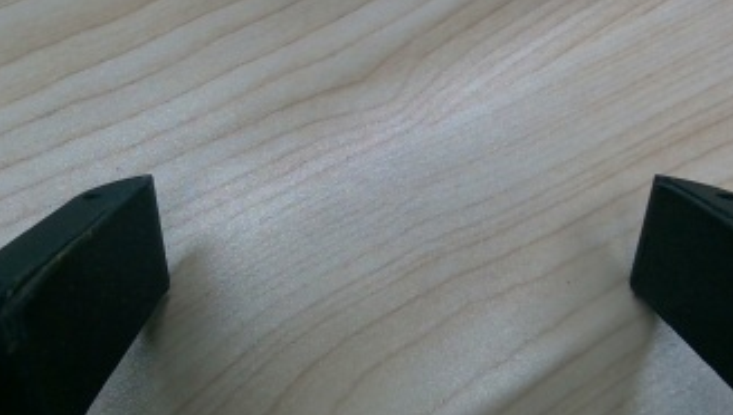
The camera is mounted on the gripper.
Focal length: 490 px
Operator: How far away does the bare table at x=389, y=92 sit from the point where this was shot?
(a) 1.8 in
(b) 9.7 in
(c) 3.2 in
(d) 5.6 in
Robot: (d)
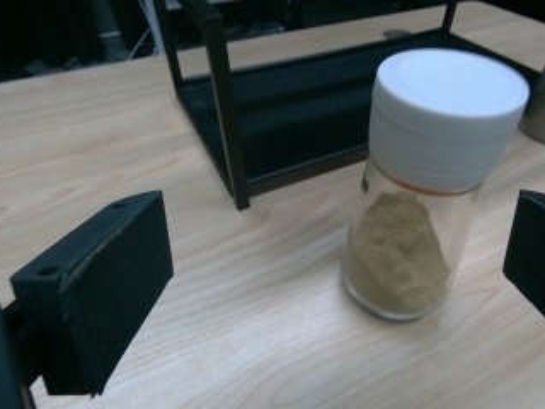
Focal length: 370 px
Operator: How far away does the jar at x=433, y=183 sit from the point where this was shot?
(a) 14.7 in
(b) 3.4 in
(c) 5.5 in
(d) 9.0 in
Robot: (c)
